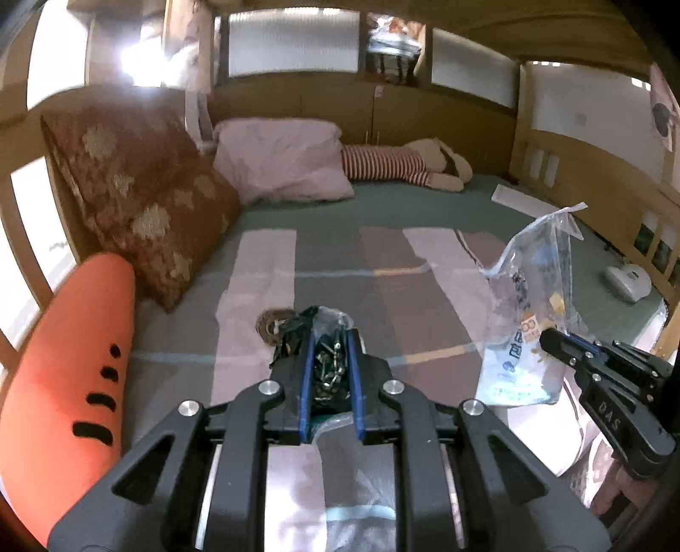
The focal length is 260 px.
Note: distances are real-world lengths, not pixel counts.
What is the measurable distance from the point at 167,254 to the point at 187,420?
16.58 inches

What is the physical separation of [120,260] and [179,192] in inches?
7.05

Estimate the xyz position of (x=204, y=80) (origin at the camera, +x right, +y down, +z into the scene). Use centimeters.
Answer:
(-60.6, -93.8, 90.0)

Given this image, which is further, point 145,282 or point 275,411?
point 145,282

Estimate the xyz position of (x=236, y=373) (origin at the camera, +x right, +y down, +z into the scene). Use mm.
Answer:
(-121, 130, 308)

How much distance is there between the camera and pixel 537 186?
118.2cm

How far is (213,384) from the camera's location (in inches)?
11.47

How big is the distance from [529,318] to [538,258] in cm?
4.6

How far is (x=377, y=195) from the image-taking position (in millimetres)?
877

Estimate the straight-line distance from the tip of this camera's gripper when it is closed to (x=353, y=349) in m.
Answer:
0.033

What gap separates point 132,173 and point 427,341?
1.889 feet

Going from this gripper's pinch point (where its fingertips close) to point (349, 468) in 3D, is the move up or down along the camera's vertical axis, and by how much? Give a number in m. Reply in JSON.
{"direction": "down", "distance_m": 0.167}

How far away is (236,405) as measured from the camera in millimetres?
65

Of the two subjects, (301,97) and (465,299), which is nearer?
(465,299)

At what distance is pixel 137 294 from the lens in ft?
1.302

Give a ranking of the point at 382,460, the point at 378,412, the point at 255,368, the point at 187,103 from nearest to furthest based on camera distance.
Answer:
the point at 378,412, the point at 382,460, the point at 255,368, the point at 187,103

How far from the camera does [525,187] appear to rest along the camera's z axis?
1256 millimetres

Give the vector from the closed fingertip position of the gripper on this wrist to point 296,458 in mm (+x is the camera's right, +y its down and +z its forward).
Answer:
(-34, 159, 93)

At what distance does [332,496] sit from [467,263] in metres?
0.523

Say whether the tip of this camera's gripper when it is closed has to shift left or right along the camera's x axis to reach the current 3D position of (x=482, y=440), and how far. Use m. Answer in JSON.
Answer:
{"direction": "right", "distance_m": 0.039}

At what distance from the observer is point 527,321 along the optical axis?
0.513 ft

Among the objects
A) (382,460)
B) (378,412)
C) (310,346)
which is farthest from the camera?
(382,460)

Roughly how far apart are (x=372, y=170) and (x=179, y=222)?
79.8 centimetres

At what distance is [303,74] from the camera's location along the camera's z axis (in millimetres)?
1044

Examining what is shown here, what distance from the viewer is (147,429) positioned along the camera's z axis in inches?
8.64

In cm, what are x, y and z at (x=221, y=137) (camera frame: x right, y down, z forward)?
(-37.7, -47.6, 76.8)

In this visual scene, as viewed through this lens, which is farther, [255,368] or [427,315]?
[427,315]
